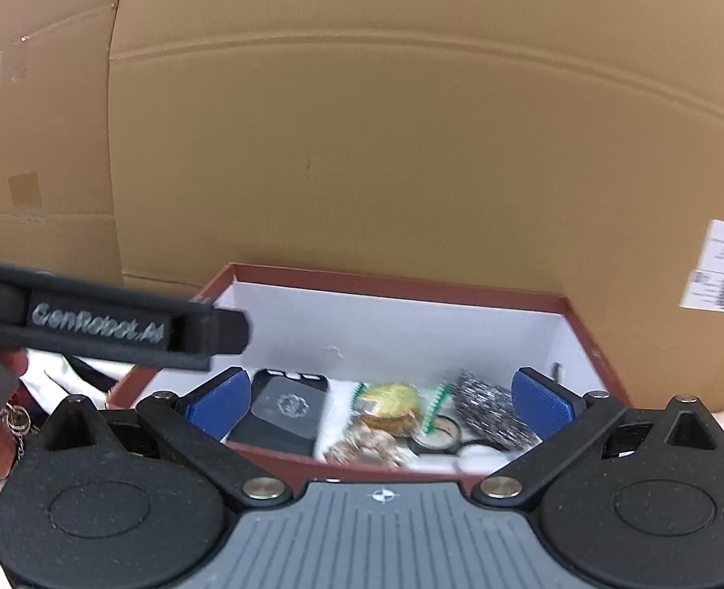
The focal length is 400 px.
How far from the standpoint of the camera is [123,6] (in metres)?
0.251

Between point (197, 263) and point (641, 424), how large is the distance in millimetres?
355

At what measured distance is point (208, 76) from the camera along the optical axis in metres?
0.275

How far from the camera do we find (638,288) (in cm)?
29.6

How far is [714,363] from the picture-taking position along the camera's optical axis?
1.044ft

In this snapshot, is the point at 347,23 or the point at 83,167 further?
the point at 83,167

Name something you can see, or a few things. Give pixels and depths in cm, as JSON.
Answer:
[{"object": "black phone case", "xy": [285, 409], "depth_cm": 32.5}, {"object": "green-edged snack packet", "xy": [391, 405], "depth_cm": 30.6}, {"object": "steel scourer", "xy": [486, 405], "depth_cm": 30.0}]

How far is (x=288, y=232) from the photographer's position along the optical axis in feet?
1.058

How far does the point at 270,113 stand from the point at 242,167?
0.050 metres

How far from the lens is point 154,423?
75 millimetres

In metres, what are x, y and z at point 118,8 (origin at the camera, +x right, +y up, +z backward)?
(-0.233, 0.258, -0.252)

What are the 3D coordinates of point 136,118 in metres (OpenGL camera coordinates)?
(-0.206, 0.154, -0.298)

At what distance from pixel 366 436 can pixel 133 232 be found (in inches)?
11.31

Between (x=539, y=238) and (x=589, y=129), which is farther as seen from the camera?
(x=539, y=238)

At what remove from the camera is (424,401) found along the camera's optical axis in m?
0.313

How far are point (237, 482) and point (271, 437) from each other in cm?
25.5

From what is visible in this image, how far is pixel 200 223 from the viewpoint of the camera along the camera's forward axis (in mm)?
332

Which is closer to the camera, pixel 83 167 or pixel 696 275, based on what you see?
pixel 696 275
